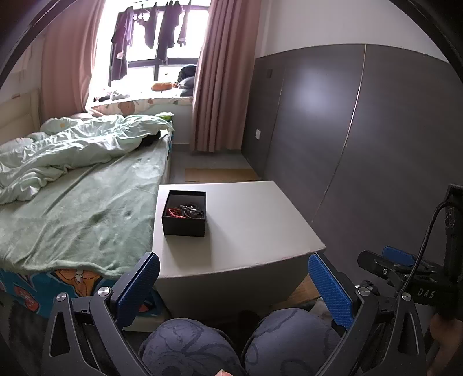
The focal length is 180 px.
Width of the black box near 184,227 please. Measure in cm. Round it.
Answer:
Looks like 11 cm.
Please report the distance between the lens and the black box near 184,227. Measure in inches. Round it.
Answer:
Close to 16 in.
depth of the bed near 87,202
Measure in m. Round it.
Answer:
I'd say 0.44 m.
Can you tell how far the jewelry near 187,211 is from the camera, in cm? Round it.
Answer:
Somewhere near 44 cm.
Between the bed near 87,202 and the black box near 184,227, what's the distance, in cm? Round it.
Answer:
It's about 37 cm.
